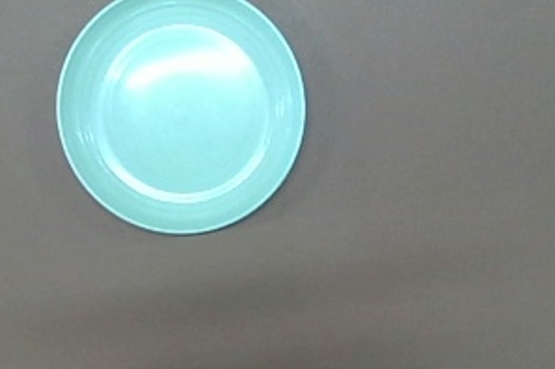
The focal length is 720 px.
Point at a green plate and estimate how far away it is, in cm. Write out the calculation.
Location: (181, 107)
Endpoints: (56, 108), (306, 108)
Span in the image = 306 − 56 = 250 px
Actual span ≈ 19.7 cm
Distance from the camera = focal length × actual span ÷ span in the image = 720 × 19.7 ÷ 250 = 56.7 cm
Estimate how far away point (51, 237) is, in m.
0.61
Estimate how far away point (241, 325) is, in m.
0.62
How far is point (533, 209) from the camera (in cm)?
59.9
